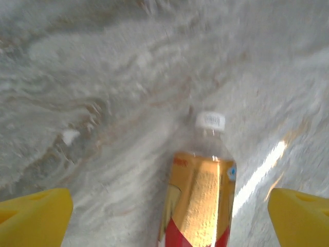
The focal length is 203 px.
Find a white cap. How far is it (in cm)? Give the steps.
Pixel: (210, 120)
Edges: (196, 117), (224, 123)
Size in pixels = √((224 − 196)² + (123 − 117)²) = 29 px
Real size ≈ 2.9 cm
Depth = focal length × real size ÷ size in pixels = 203 × 2.9 ÷ 29 = 20.3 cm
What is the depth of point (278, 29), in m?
0.260
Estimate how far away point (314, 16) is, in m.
0.263
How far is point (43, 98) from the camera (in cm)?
25.1
